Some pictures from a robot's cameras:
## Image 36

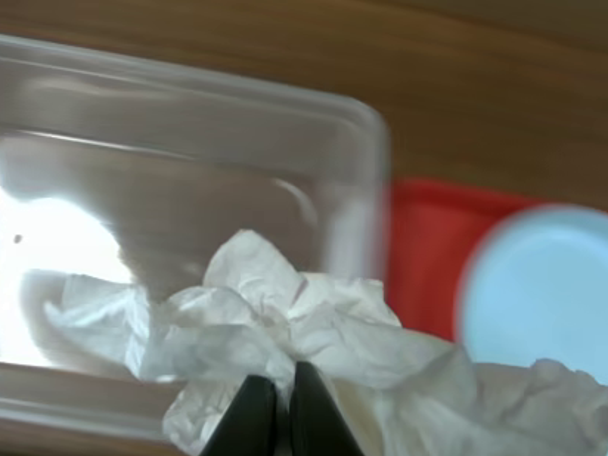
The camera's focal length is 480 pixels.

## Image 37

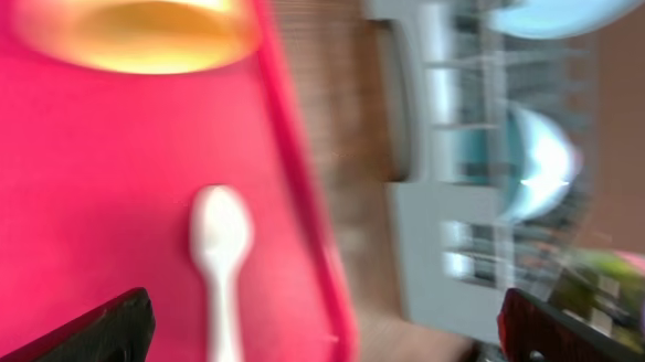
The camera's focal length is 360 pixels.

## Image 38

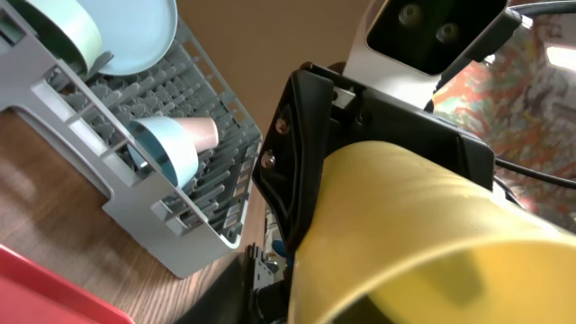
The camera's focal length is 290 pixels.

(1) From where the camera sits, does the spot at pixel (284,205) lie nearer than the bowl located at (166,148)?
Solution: Yes
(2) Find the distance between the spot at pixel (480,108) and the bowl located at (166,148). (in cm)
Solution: Approx. 304.7 centimetres
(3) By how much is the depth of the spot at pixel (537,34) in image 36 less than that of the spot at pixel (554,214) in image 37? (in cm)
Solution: 9.7 centimetres
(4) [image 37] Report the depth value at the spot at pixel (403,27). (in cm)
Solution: Approx. 30.8 centimetres
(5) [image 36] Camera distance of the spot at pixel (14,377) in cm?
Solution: Approx. 29.6 centimetres
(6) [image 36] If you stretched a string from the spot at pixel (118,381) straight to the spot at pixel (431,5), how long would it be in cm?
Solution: Approx. 38.6 centimetres
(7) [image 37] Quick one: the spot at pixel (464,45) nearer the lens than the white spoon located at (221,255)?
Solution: No
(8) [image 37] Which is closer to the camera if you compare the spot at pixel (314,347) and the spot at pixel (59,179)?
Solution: The spot at pixel (59,179)
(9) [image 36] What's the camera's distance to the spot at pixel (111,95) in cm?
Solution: Approx. 28.3 centimetres
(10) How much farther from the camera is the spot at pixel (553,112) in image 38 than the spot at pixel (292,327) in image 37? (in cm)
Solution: 244.5 centimetres
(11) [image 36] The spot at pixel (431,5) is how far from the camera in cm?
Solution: Approx. 41.2 centimetres
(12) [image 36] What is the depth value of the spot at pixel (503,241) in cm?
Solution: Approx. 35.2 centimetres
